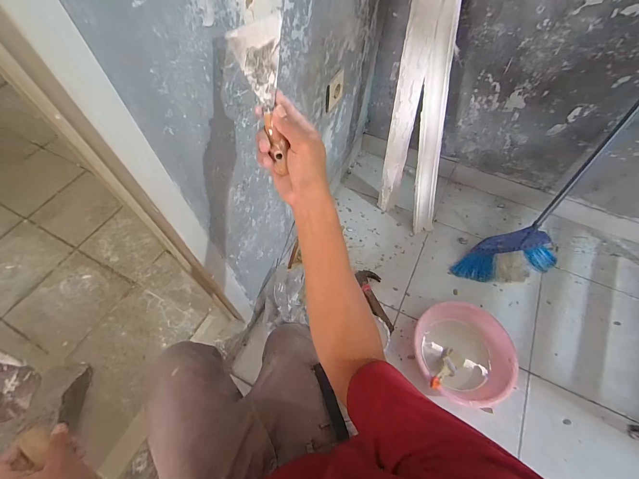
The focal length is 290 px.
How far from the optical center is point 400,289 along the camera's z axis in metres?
1.001

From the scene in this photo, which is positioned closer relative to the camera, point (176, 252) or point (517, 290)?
point (176, 252)

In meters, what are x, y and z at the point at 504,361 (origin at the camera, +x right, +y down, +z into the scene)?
(0.519, 0.341, 0.822)

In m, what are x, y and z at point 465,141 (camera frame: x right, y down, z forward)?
(0.540, -0.364, 1.087)

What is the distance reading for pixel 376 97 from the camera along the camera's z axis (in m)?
1.101

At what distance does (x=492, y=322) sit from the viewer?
0.858m

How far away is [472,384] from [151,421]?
0.787 meters

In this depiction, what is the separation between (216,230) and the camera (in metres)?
0.553

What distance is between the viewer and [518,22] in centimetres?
75.8

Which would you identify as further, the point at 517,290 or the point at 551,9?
the point at 517,290

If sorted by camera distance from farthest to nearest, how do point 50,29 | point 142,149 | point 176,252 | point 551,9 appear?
1. point 551,9
2. point 176,252
3. point 142,149
4. point 50,29

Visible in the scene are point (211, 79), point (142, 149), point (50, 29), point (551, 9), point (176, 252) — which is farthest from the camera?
point (551, 9)

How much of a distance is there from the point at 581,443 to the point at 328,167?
1083mm

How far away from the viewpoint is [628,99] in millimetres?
770

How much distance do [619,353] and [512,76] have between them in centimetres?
89.8

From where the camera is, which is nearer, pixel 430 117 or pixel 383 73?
pixel 430 117

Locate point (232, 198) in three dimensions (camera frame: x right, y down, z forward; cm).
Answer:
(-16.5, -7.8, 55.6)

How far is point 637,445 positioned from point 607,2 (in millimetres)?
1064

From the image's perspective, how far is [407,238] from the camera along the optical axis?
1.113m

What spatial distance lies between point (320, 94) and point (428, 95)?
1.087ft

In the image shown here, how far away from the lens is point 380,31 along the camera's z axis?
0.919 m

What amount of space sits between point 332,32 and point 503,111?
0.635 meters

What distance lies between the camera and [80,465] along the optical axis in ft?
1.316
